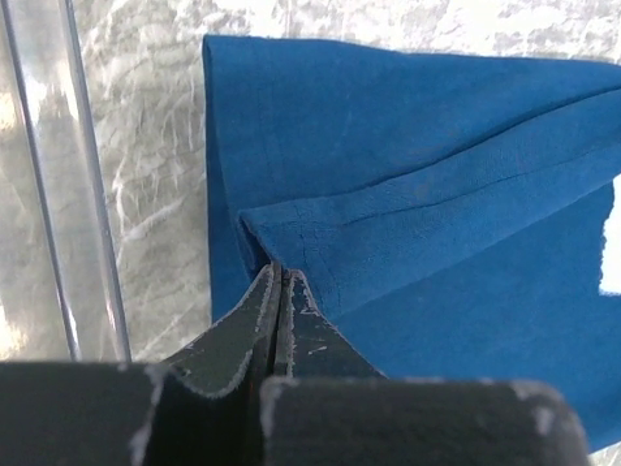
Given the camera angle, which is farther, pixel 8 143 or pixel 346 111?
pixel 346 111

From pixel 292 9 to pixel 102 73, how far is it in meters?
0.088

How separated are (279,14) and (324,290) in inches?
5.03

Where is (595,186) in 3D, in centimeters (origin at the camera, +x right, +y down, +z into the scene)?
(17.0, -2.8, 30.2)

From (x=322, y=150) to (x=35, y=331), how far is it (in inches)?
5.79

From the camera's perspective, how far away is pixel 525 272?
12.22 inches

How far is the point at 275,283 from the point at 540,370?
10.77 inches

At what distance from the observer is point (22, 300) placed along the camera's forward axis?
205 mm

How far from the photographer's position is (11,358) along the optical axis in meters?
0.207

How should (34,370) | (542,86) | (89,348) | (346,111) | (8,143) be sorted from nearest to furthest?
(34,370) → (8,143) → (89,348) → (346,111) → (542,86)

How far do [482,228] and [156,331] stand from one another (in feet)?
0.560

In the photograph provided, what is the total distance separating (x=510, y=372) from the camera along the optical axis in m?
0.326

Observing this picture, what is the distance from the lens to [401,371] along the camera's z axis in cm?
29.3

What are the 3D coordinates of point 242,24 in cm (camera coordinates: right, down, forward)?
(-3.0, -9.2, 22.0)

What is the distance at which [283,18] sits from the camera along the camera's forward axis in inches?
8.94

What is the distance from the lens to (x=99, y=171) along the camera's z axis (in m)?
0.208

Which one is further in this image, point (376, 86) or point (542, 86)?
point (542, 86)

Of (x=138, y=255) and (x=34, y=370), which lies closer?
(x=34, y=370)

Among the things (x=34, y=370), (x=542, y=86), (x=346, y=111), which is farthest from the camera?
(x=542, y=86)

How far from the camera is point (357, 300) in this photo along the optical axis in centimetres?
25.3

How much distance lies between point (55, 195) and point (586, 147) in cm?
28.2

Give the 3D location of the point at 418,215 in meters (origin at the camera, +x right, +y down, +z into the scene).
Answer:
(0.055, -0.009, 0.259)

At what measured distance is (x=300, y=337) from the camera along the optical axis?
9.3 centimetres
